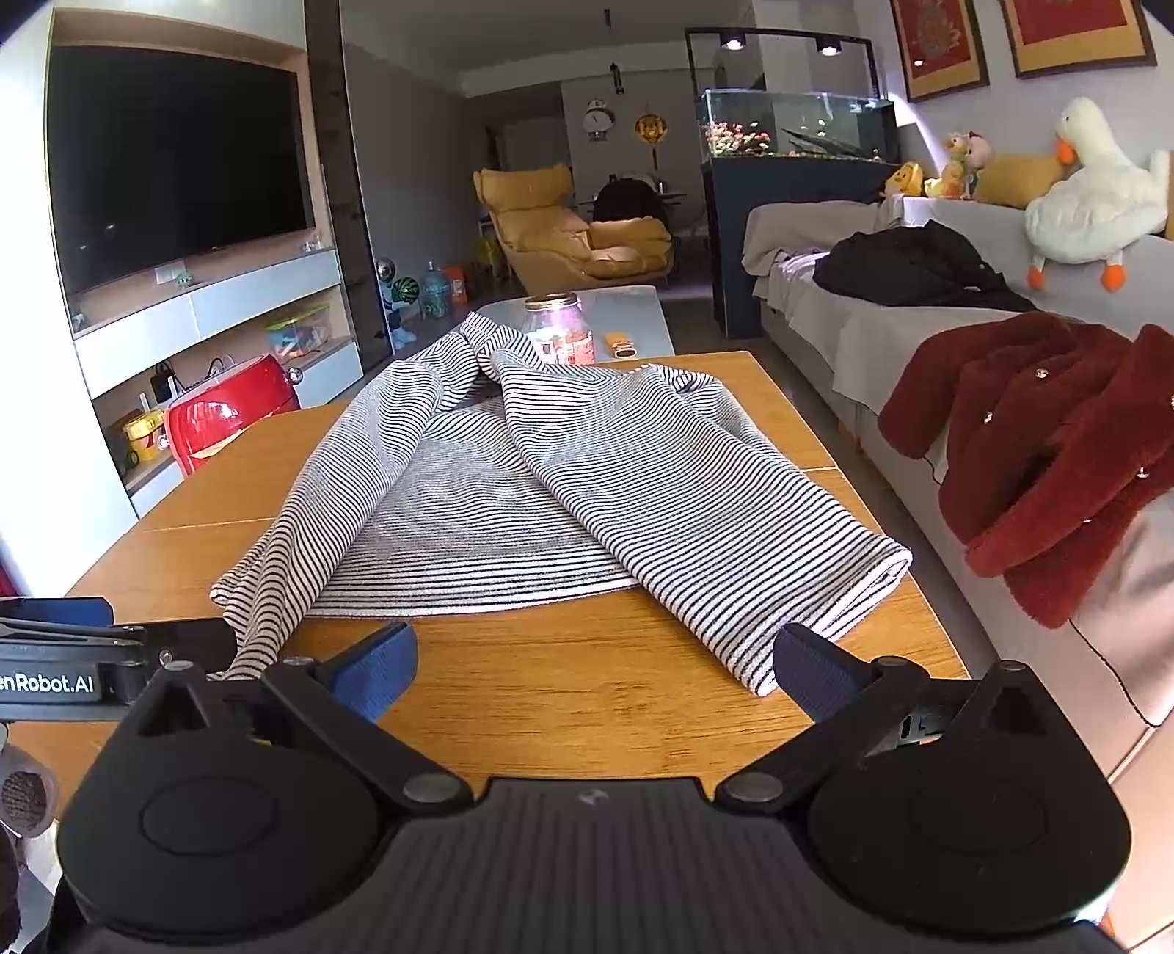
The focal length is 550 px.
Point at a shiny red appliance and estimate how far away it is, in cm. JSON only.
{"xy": [210, 415], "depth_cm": 72.6}
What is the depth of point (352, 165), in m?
2.539
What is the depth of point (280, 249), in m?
2.166
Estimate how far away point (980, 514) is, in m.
0.549
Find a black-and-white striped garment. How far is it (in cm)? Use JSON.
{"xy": [580, 481], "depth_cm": 30.4}
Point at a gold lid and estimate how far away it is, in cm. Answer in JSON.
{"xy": [544, 303], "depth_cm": 83.5}
